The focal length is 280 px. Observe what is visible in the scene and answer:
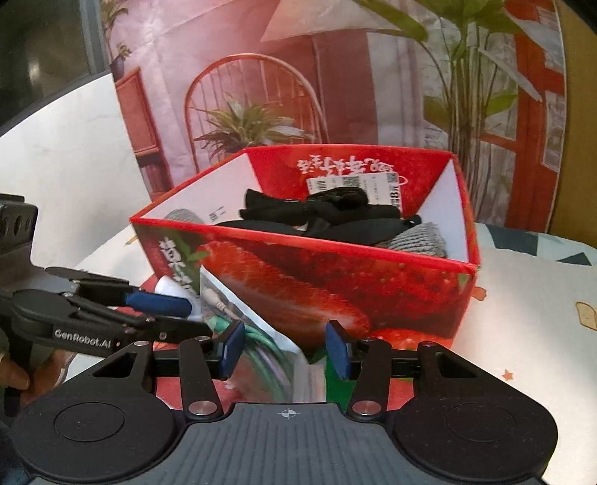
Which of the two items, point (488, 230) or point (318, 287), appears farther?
point (488, 230)

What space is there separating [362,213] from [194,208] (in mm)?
208

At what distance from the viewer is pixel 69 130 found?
0.837 meters

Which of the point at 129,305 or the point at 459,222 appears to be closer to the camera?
the point at 459,222

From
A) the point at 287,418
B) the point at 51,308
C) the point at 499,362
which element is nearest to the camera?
the point at 287,418

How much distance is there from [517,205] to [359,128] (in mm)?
382

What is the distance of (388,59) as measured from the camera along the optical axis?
0.416 metres

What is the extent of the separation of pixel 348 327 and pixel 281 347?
0.081m

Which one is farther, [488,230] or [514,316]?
[488,230]

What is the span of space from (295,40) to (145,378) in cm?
65.1

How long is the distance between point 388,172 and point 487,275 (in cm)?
19.2

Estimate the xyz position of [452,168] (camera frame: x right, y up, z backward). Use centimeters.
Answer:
(19.0, 10.5, -26.8)

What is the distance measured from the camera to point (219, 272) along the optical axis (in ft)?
0.764

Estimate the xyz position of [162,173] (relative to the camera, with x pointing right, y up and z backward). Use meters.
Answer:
(-0.450, 0.312, -0.898)

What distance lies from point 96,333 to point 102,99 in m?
1.269

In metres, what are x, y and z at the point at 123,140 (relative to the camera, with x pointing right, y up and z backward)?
(-0.739, 0.540, -1.011)

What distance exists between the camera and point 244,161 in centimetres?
42.7

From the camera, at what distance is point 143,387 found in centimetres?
6.1

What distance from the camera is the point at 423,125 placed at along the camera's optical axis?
0.467 metres

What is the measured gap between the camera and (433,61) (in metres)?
0.372

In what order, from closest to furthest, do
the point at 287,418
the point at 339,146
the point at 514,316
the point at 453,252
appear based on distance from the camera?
the point at 287,418
the point at 453,252
the point at 514,316
the point at 339,146

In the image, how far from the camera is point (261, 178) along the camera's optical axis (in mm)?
450

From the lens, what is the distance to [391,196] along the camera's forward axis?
366 mm
